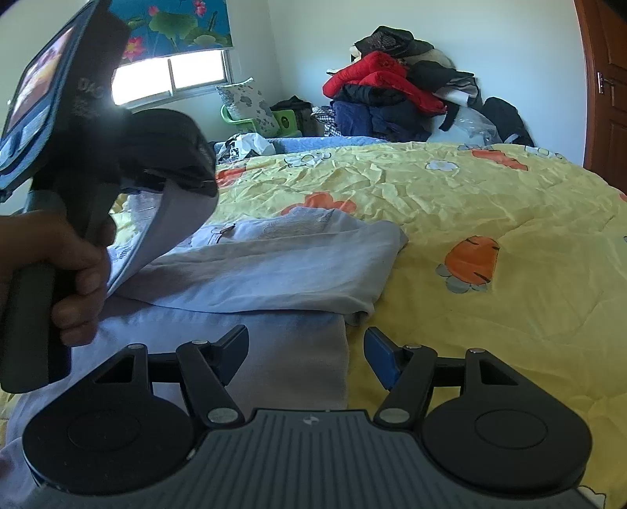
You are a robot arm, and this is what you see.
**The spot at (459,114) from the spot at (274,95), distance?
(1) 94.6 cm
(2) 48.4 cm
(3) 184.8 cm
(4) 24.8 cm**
(3)

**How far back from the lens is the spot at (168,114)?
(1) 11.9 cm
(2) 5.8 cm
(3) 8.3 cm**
(1)

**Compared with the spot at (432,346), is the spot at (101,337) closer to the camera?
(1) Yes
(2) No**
(2)

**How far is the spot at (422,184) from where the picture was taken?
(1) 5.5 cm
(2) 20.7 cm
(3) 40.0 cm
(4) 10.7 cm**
(3)

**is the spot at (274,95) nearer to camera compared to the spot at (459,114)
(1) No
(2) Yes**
(1)

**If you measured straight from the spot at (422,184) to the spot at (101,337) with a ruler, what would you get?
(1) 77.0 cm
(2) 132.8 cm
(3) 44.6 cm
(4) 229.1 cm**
(3)

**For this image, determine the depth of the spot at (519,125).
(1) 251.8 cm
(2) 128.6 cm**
(2)

